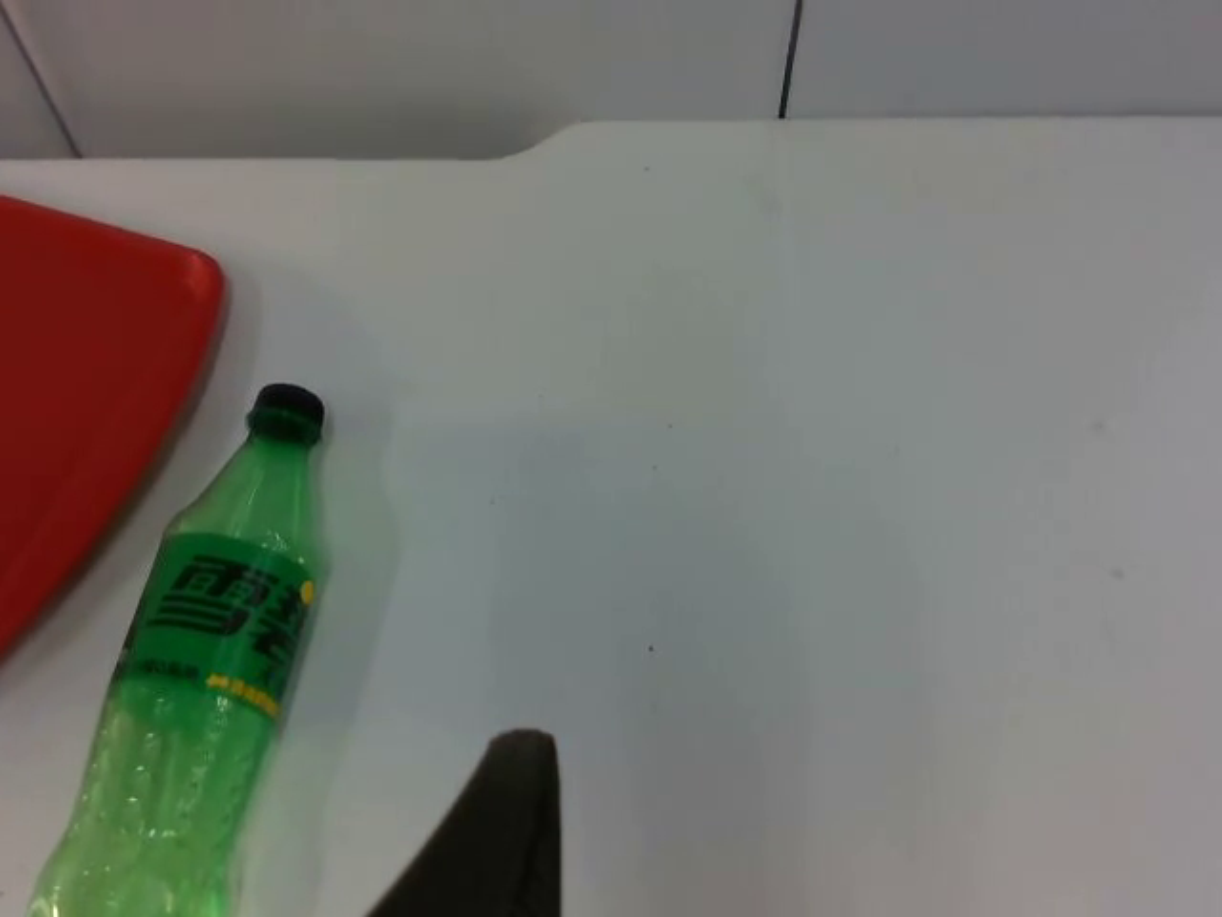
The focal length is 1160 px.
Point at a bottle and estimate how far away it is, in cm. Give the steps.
Location: (193, 705)
Edges: (126, 637), (284, 695)
Size in the image = sqrt((284 - 126)^2 + (695 - 637)^2) = 168 px
Real size ≈ 6.0 cm
Depth = focal length * real size / size in the image = 1160 * 6.0 / 168 = 41.4 cm
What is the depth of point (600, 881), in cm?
43.7
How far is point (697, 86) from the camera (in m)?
0.624
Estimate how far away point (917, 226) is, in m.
0.602
